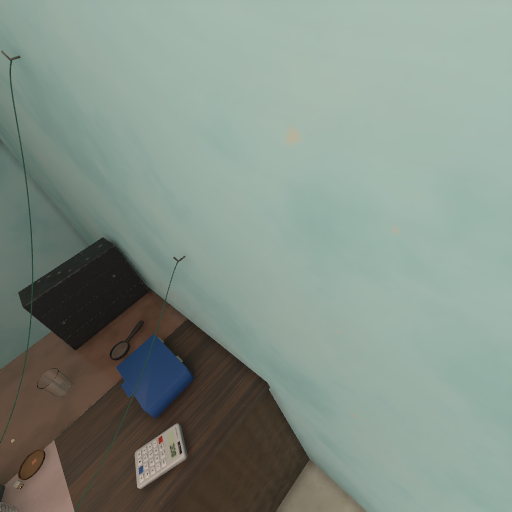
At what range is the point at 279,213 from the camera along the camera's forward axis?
0.288 metres

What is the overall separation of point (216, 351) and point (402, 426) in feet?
2.391

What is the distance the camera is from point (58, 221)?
2420 millimetres

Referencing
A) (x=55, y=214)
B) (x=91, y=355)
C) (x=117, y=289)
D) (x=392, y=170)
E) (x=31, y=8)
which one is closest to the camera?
(x=392, y=170)

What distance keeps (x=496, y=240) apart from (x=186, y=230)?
1.444 feet

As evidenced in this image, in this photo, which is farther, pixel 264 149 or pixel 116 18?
pixel 116 18

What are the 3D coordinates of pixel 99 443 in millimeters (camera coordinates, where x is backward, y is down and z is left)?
(-908, 588, 491)

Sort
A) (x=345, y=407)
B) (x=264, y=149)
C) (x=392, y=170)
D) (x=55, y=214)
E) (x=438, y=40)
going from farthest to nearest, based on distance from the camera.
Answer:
1. (x=55, y=214)
2. (x=345, y=407)
3. (x=264, y=149)
4. (x=392, y=170)
5. (x=438, y=40)

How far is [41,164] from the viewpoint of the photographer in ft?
4.430

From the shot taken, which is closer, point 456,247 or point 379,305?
point 456,247

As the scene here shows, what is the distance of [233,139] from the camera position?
0.265 m

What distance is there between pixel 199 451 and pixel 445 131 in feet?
3.026

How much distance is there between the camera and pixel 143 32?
0.846 ft

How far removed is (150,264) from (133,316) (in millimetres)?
457

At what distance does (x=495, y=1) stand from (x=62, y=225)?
2.910 meters

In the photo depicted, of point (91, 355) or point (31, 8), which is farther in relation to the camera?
point (91, 355)

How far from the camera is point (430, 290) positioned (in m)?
0.217

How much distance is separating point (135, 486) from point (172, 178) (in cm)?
84.4

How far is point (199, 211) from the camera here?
0.423 meters

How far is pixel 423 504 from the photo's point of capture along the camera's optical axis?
0.569m

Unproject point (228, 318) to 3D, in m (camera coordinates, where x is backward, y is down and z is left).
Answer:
(-0.715, 0.154, 0.068)

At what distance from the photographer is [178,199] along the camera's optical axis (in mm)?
450

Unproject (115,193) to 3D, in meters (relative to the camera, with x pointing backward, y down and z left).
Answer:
(-0.708, -0.153, 0.344)
